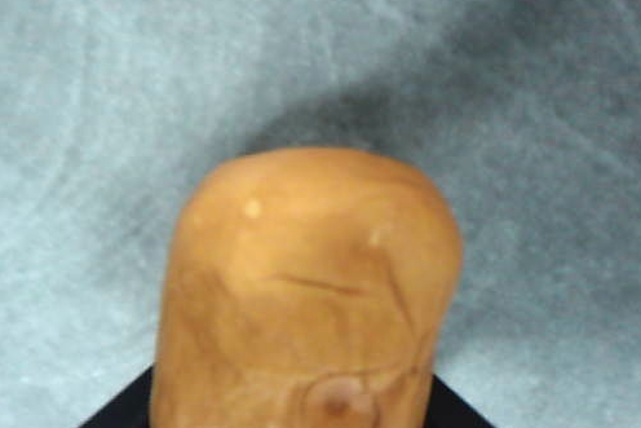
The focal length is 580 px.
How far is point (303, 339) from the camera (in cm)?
7.7
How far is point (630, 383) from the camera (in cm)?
13.1
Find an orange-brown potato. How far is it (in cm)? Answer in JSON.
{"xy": [305, 321], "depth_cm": 7.7}
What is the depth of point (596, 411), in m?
0.134
